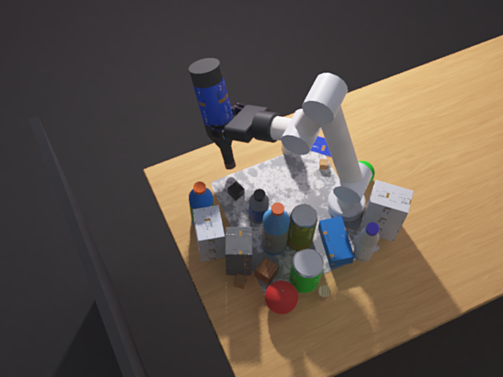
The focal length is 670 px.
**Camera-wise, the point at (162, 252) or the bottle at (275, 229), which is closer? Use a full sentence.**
Depth-wise, of the point at (162, 252) and the bottle at (275, 229), the nearer is the bottle at (275, 229).

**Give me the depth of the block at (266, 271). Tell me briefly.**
The depth at the block at (266, 271) is 5.3 feet.

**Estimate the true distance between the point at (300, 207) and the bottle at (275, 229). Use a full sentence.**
A string stretched from the point at (300, 207) to the bottle at (275, 229) would measure 0.3 feet.

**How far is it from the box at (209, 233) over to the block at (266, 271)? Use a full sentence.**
Measured in 3D, the distance from the box at (209, 233) to the block at (266, 271) is 0.6 feet.

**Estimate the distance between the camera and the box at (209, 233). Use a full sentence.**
From the lens, the box at (209, 233) is about 5.2 feet away.

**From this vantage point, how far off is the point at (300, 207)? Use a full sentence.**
From the viewpoint of this photo, the point at (300, 207) is 5.2 feet away.

